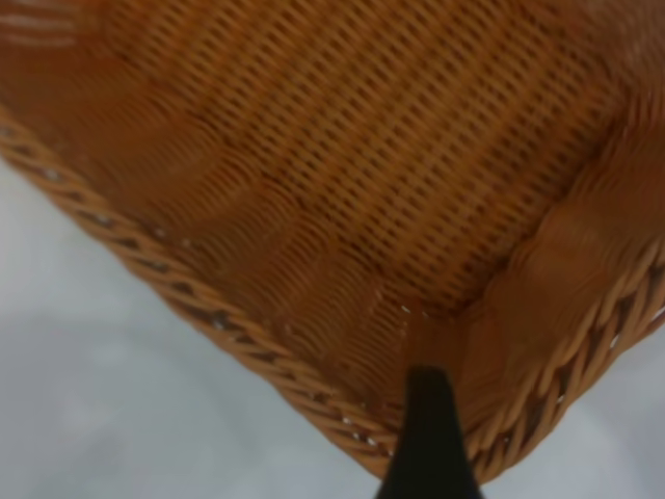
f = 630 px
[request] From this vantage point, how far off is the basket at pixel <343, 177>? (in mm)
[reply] 275
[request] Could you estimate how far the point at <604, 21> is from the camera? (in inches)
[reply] 9.3
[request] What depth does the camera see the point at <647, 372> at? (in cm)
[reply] 27.2
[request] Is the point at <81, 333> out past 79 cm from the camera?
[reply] nope
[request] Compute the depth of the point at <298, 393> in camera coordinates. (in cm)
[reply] 20.3
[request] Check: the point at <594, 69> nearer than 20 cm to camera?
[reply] nope
